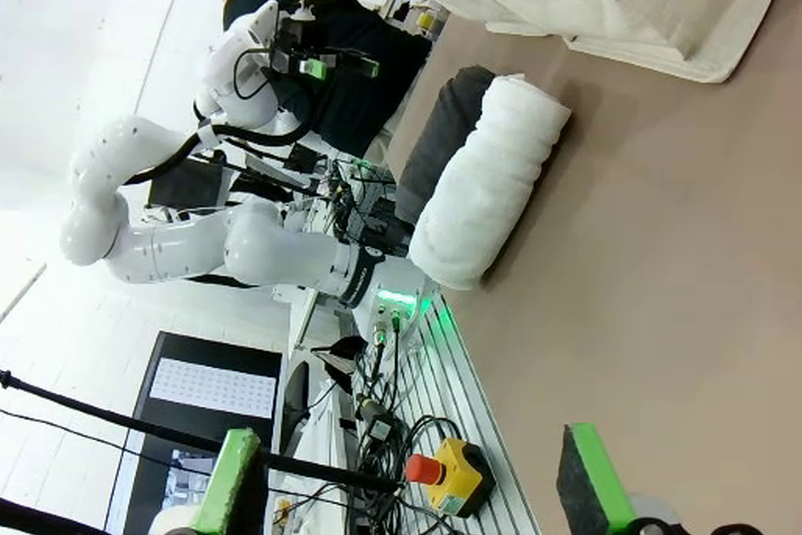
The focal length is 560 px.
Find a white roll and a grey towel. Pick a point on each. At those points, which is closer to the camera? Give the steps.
White roll: pixel (471, 214), depth ≈ 51.9 cm
Grey towel: pixel (454, 117), depth ≈ 65.5 cm
Compare the depths: 51.9 < 65.5
Closer: white roll
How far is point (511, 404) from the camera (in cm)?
46.7
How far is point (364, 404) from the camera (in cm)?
113.3
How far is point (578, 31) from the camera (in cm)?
42.2
